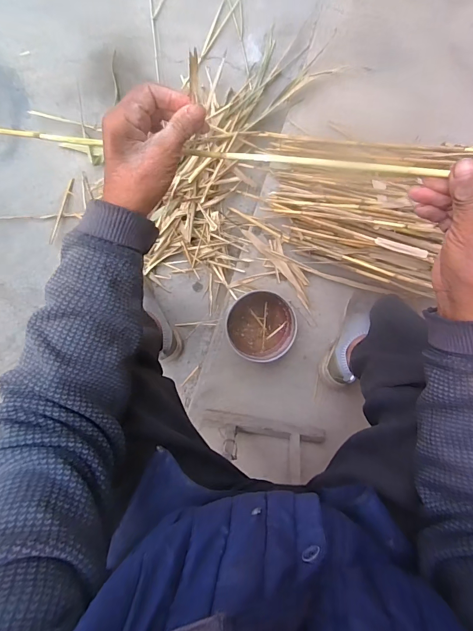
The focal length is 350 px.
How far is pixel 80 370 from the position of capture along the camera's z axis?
333 millimetres

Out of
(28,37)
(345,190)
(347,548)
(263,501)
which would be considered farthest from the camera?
(28,37)

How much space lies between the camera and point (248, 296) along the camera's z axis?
82.5 cm

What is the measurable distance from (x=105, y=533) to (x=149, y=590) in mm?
86

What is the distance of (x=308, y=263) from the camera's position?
0.83m

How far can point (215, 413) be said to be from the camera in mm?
890

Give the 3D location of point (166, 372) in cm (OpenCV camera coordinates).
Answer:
(-17.0, 13.7, 90.7)

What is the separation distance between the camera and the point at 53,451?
1.000ft

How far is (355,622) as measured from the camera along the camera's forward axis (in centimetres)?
23.0

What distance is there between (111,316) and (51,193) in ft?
2.29

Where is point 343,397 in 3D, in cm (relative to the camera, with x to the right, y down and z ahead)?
(26.9, 20.1, 87.3)

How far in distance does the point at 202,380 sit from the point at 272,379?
17.3cm

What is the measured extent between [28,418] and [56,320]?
8.5 centimetres

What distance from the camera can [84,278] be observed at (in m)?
0.33

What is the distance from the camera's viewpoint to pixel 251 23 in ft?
2.70

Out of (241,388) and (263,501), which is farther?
(241,388)

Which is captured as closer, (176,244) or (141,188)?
(141,188)

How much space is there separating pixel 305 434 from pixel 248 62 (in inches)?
37.02

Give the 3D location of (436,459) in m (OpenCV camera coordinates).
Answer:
(0.195, 0.137, 0.336)

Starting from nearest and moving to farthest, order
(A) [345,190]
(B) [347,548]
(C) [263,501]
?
(B) [347,548] → (C) [263,501] → (A) [345,190]

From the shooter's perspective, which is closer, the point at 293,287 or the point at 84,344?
the point at 84,344

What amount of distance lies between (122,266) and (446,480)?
0.37 meters

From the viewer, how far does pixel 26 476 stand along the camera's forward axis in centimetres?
29.0
